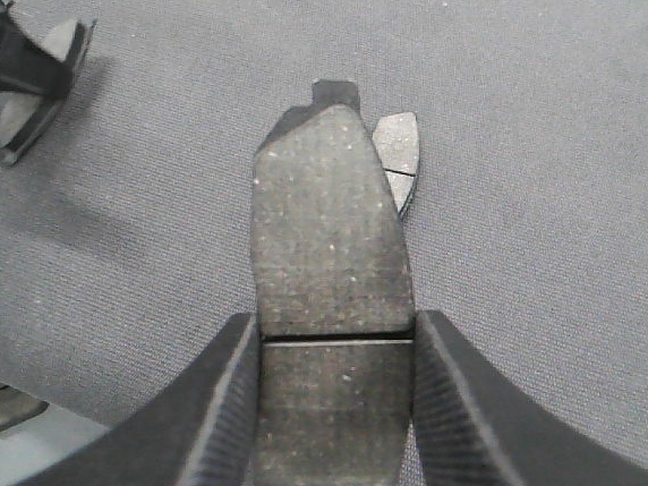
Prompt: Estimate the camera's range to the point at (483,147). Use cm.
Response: 36.6

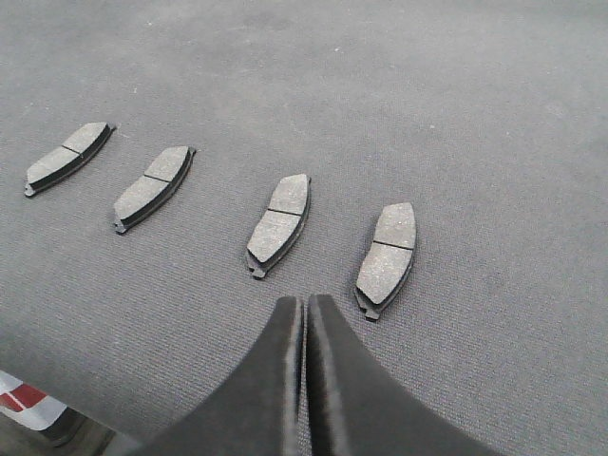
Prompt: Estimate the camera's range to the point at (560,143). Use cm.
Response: 45.2

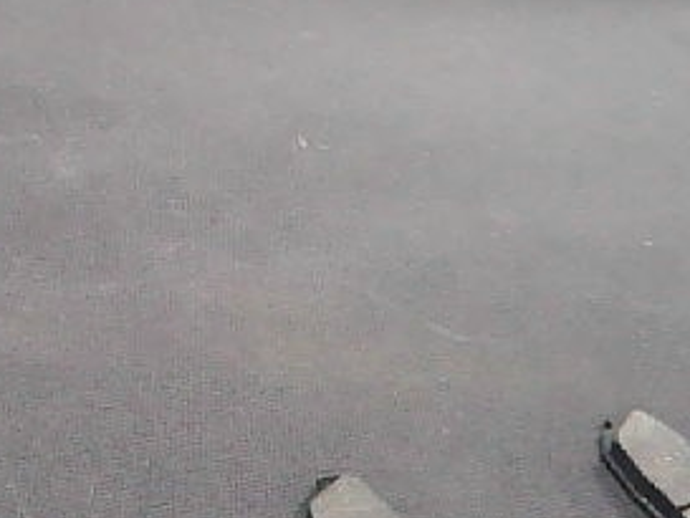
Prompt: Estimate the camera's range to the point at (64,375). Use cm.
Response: 46.6

